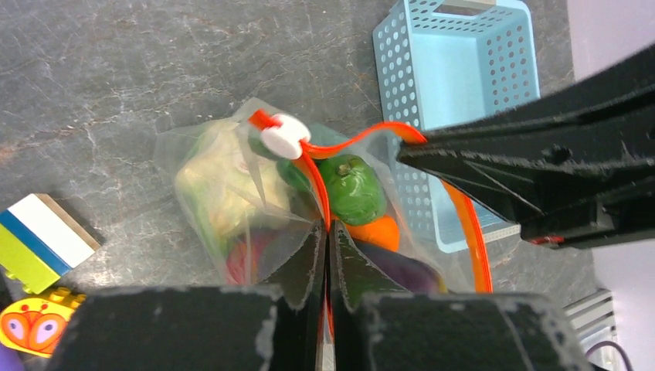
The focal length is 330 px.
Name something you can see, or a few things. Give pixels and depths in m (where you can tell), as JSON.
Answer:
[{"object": "orange-red zipper", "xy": [313, 174]}, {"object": "white slider", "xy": [283, 136], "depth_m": 0.172}]

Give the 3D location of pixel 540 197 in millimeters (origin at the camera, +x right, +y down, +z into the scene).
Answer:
(108, 6, 172)

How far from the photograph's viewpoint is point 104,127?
30.4 cm

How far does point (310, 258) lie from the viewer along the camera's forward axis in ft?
0.330

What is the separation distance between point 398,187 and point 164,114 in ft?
0.907

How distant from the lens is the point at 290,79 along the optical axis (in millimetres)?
383

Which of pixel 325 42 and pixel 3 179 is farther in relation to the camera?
pixel 325 42

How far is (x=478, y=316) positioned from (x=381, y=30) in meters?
0.429

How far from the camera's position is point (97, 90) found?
0.303m

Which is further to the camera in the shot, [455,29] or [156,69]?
[455,29]

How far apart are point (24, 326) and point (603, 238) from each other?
38.2cm

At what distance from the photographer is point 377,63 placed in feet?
1.394

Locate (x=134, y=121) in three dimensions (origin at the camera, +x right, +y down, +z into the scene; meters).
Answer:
(-0.188, -0.061, 0.315)

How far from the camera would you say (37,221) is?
0.844ft

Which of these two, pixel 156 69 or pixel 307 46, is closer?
pixel 156 69

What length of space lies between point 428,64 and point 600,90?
36.1cm

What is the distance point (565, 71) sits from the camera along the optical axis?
2.025 ft

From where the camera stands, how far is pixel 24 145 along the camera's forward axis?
28.0 centimetres
